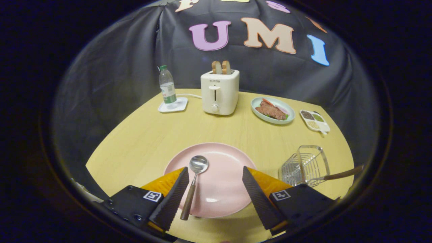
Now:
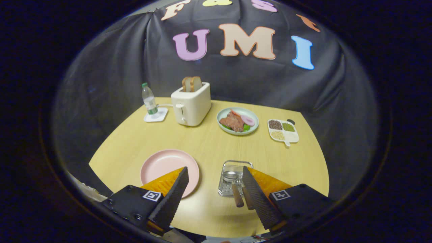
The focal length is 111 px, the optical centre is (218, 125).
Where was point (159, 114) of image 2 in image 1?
[177, 104]
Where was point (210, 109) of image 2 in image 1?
[238, 99]
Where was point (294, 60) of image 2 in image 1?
[312, 56]
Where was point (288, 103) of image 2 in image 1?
[310, 96]
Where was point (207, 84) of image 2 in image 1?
[237, 71]
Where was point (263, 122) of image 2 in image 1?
[296, 112]
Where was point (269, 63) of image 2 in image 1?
[290, 58]
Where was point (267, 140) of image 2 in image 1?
[305, 129]
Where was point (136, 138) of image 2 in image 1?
[150, 131]
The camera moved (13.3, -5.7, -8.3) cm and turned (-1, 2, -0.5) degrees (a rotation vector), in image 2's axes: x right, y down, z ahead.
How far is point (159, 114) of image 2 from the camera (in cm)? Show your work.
In image 1: (177, 104)
Lens distortion: too large to triangulate
Depth by eye ≈ 59.9 cm
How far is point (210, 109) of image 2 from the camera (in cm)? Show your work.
In image 1: (238, 99)
Lens distortion: too large to triangulate
Depth by eye ≈ 64.8 cm
